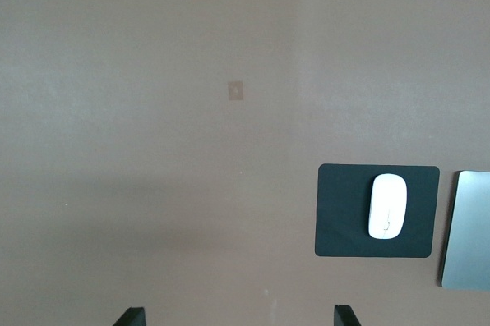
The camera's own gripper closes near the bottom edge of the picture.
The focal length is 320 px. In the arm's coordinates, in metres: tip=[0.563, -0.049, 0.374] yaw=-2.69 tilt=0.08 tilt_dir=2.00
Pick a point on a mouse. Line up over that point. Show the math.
Mouse: at (389, 187)
Going straight down, the gripper lands at: (255, 190)
Gap right in the picture: about 0.226 m
Gap up in the picture: about 0.000 m
Picture right, in the arm's axes = (cos(yaw), sin(yaw)) = (cos(-2.69), sin(-2.69)) = (-0.900, -0.436)
Picture up, in the arm's axes = (-sin(yaw), cos(yaw)) = (0.436, -0.900)
Move = gap right * picture right + gap up * picture up = 0.226 * (-0.900, -0.436) + 0.000 * (0.436, -0.900) = (-0.203, -0.099) m
New position = tip + move = (0.563, -0.049) + (-0.203, -0.099) = (0.360, -0.148) m
Length of the move = sqrt((-0.203)^2 + (-0.099)^2) = 0.226 m
Already lined up (within 0.02 m)? 0.226 >= 0.02, so no
